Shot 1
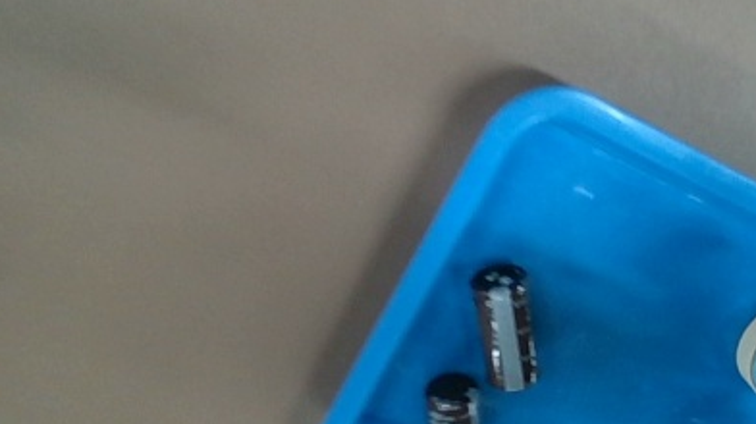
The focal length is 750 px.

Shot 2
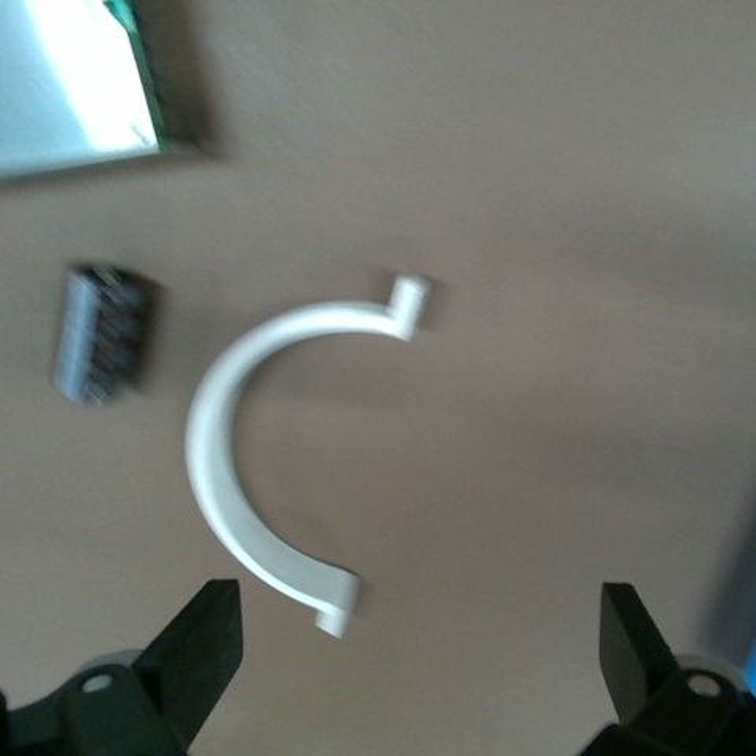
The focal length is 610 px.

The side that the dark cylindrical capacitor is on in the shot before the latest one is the right.
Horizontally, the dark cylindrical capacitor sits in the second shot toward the left.
